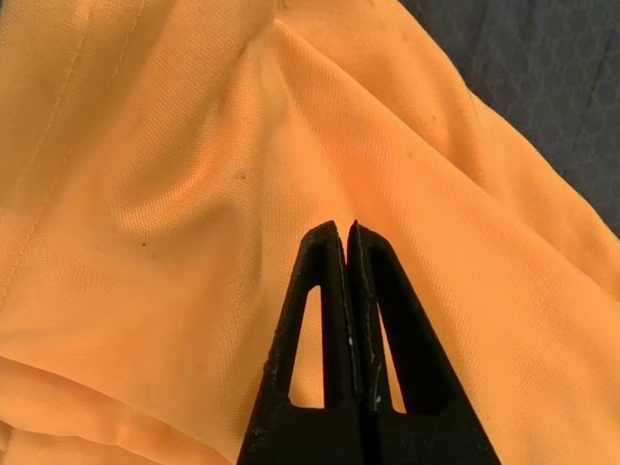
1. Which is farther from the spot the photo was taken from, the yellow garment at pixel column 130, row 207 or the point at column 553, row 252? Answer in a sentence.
Out of the yellow garment at pixel column 130, row 207 and the point at column 553, row 252, the one further from the camera is the point at column 553, row 252.
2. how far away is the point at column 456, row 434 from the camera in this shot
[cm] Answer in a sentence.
From where the picture was taken, the point at column 456, row 434 is about 8 centimetres away.
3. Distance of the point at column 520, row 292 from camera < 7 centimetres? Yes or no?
No.
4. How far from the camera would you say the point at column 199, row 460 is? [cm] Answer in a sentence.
Seen from the camera, the point at column 199, row 460 lies at a depth of 15 centimetres.
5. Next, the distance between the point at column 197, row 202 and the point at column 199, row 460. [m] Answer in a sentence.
The actual distance between the point at column 197, row 202 and the point at column 199, row 460 is close to 0.07 metres.
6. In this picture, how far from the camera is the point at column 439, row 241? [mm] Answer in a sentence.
The point at column 439, row 241 appears at a camera distance of 147 millimetres.
